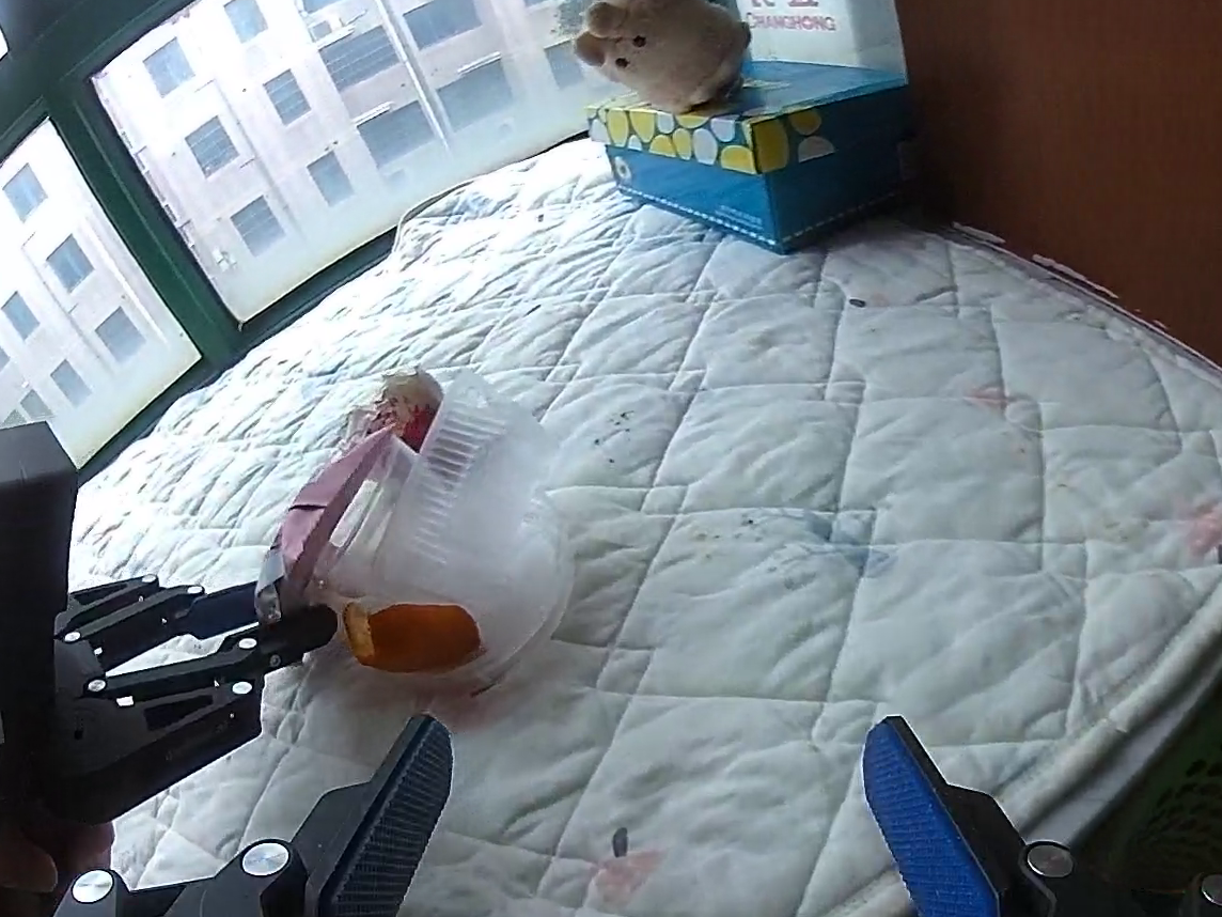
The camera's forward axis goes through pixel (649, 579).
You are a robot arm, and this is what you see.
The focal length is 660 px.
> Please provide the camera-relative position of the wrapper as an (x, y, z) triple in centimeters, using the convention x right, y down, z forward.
[-11.6, -1.7, 21.5]
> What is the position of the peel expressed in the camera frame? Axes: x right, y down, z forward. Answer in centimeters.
[-8.5, 3.1, 22.3]
